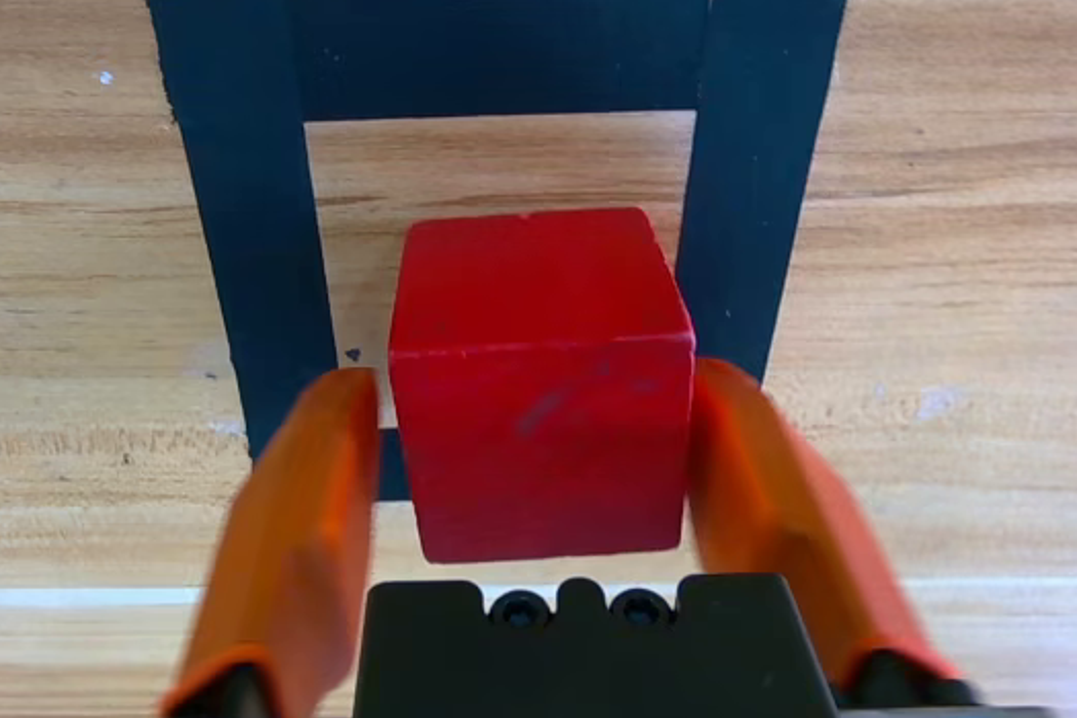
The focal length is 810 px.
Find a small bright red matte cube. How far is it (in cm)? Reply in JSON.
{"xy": [540, 362], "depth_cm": 10.3}
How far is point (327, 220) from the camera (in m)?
0.14
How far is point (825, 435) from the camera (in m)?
0.16
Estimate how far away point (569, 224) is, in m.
0.13
